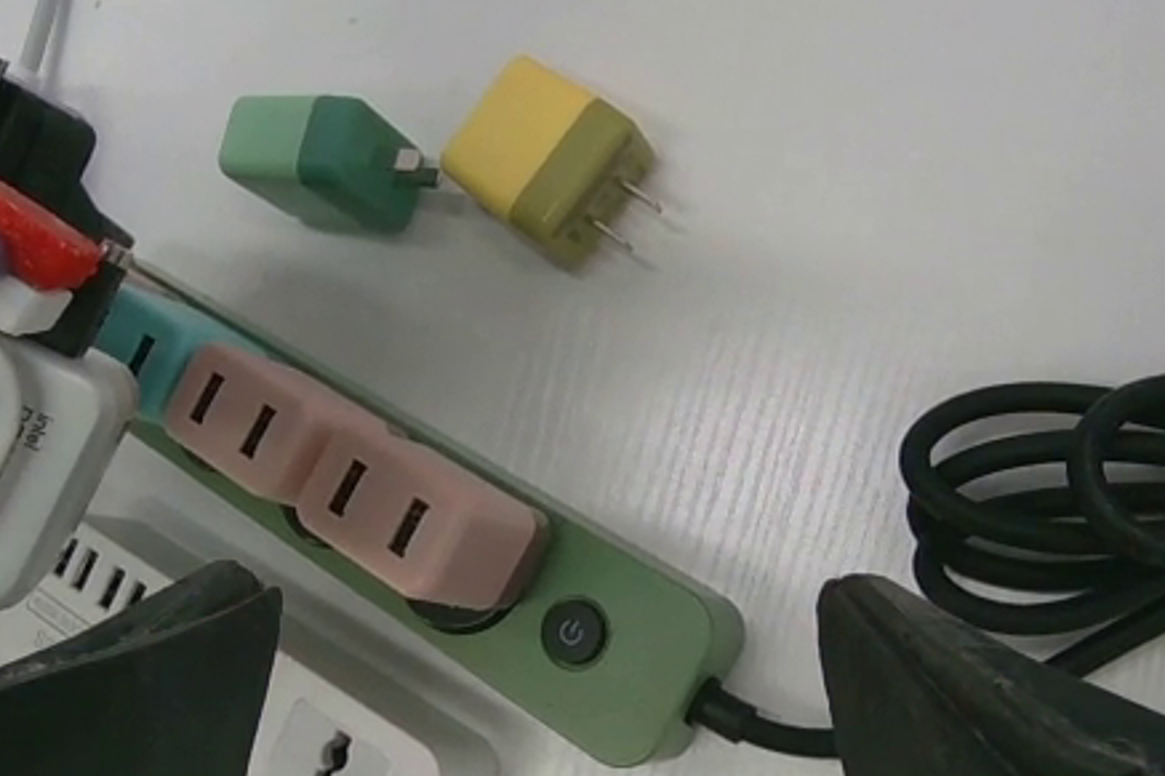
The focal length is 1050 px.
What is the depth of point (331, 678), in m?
0.27
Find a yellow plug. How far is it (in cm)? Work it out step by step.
Pixel: (553, 161)
Edges: (477, 104), (618, 209)
Apparent size = sqrt((618 - 477)^2 + (209 - 104)^2) = 176 px
True size: about 4.9 cm
Distance = focal length * true size / apparent size = 1050 * 4.9 / 176 = 29.2 cm
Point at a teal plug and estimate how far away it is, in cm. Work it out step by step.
Pixel: (315, 156)
Edges: (236, 106), (414, 209)
Apparent size = sqrt((414 - 236)^2 + (209 - 106)^2) = 206 px
True size: about 5.8 cm
Distance = focal length * true size / apparent size = 1050 * 5.8 / 206 = 29.6 cm
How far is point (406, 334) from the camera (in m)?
0.32
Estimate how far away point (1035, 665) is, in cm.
10.3
